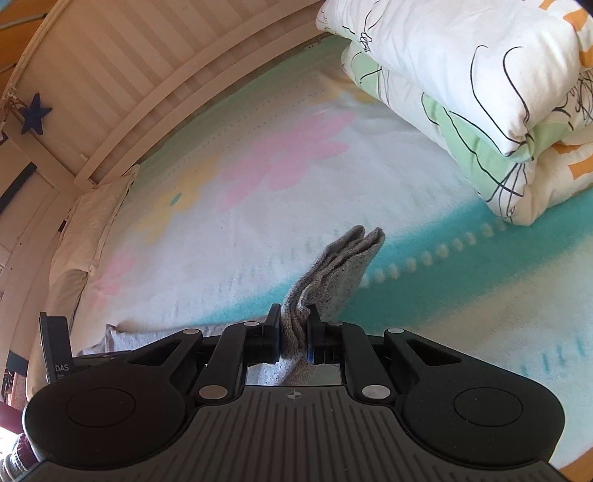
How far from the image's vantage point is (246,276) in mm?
429

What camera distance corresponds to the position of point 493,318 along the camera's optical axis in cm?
20.1

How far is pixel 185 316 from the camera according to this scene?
0.464 metres

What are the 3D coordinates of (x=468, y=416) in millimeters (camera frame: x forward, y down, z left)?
(44, 36, -38)

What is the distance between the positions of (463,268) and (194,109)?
1341 millimetres

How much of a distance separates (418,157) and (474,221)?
0.146 meters

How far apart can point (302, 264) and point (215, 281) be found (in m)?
0.182

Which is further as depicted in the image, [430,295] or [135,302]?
[135,302]

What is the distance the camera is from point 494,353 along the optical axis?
18.4 centimetres

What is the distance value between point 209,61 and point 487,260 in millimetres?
1296

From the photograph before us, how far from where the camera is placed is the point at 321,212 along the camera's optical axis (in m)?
0.408

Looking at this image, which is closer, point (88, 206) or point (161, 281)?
point (161, 281)

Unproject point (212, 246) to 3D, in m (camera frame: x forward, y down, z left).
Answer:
(0.531, -0.010, 0.164)

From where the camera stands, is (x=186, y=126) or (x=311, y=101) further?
(x=186, y=126)

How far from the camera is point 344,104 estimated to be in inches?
22.43

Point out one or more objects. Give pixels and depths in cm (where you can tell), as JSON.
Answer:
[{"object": "white slatted bed rail", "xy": [148, 81], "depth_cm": 103.9}, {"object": "pillow", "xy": [93, 230], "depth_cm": 100.9}, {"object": "folded duvet", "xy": [482, 92]}]

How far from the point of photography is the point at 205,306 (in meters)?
0.448

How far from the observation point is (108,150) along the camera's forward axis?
1.206m
